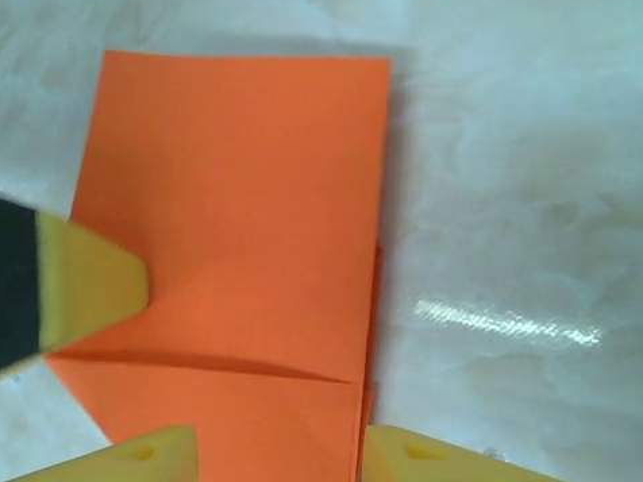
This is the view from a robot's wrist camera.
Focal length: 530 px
| the layered orange paper @ (234,169) distance (gripper tips) | 3.9 inches |
